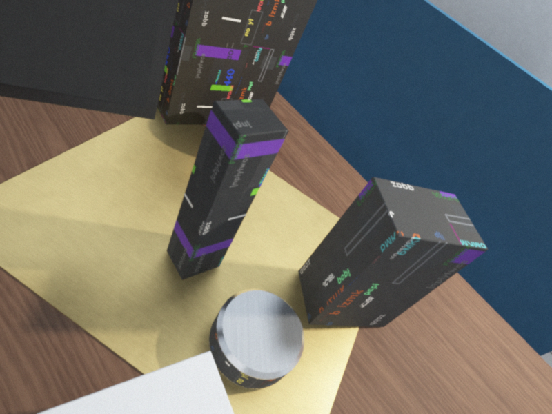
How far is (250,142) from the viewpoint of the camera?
26.1 cm

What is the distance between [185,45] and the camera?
1.463 ft

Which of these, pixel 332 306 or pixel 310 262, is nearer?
pixel 332 306

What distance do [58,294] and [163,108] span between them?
0.295 meters

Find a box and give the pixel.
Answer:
(387,254)

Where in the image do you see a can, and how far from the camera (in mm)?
(256, 339), 329 mm

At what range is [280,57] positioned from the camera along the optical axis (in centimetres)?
52.6

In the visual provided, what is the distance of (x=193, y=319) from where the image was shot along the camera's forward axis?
1.168ft

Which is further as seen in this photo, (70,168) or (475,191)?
(475,191)

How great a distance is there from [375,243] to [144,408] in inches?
8.18

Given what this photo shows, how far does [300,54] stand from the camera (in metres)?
0.885

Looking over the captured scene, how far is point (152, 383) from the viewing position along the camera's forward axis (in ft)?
0.751

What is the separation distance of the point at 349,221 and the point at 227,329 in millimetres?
149

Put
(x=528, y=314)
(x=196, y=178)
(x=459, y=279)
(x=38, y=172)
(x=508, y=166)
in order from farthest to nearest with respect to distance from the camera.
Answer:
1. (x=528, y=314)
2. (x=508, y=166)
3. (x=459, y=279)
4. (x=38, y=172)
5. (x=196, y=178)

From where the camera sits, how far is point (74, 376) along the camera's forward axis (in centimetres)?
29.1

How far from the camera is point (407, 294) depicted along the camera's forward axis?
0.378 meters

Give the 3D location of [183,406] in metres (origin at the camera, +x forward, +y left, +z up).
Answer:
(0.227, 0.056, -0.121)

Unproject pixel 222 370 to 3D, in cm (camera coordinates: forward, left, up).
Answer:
(32.6, 4.7, -14.3)

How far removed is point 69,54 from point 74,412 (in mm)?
220
